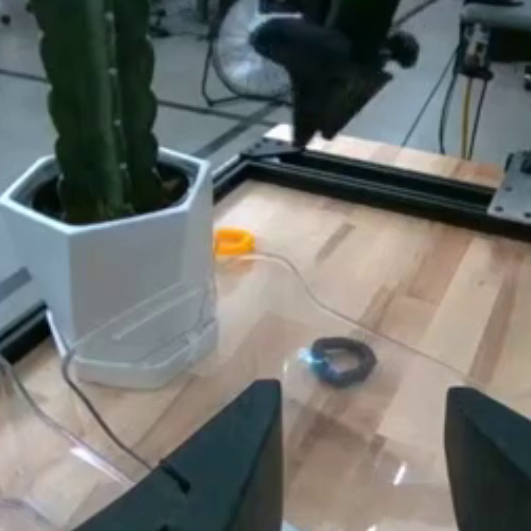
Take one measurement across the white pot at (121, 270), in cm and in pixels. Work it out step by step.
Physical size: about 12.3 cm
Edges: (32, 276), (211, 266)
Size in pixels = sqrt((211 - 32)^2 + (276 - 266)^2) = 179 px
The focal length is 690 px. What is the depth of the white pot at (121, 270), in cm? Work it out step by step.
Distance from the camera = focal length * physical size / size in pixels = 690 * 12.3 / 179 = 47.4 cm
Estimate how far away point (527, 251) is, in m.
0.685
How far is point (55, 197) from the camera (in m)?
0.478
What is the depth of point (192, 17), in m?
4.474
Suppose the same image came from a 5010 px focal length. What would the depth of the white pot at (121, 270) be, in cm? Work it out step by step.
Distance from the camera = focal length * physical size / size in pixels = 5010 * 12.3 / 179 = 344.3 cm
